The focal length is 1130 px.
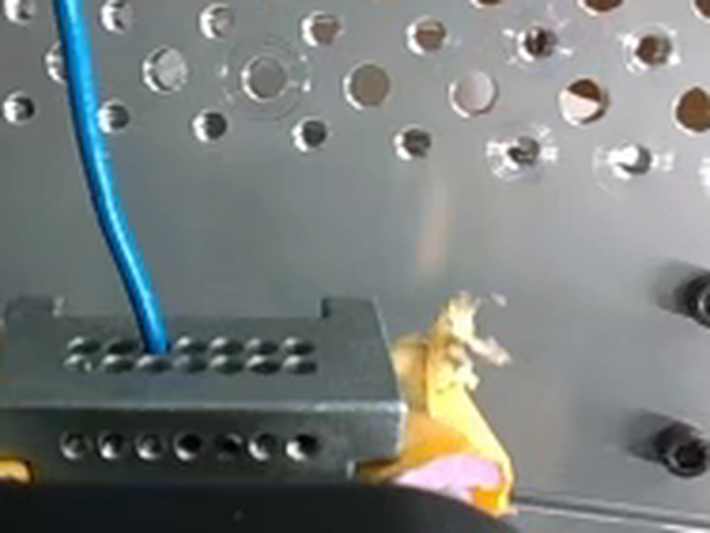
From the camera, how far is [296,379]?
11.8 cm

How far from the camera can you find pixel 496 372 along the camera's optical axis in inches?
9.18

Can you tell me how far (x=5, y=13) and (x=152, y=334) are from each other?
4.91 inches

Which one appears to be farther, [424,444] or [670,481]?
[670,481]

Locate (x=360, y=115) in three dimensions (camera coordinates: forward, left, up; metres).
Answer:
(0.223, -0.001, 0.029)

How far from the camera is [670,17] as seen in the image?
0.715ft

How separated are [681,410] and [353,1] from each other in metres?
0.10

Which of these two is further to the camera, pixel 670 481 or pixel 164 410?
pixel 670 481

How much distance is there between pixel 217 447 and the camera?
0.12 m

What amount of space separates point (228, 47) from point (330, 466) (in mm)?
124

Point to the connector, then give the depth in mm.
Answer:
[179,383], 116 mm

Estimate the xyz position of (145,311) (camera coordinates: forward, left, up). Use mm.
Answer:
(124, 23, -5)

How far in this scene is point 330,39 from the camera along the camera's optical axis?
22.2cm

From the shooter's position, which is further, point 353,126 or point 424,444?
point 353,126

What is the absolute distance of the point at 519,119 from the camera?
0.731ft

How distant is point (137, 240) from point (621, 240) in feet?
0.31

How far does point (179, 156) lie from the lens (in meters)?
0.23

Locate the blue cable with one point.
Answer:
(92, 119)

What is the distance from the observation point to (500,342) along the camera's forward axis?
23.2 centimetres
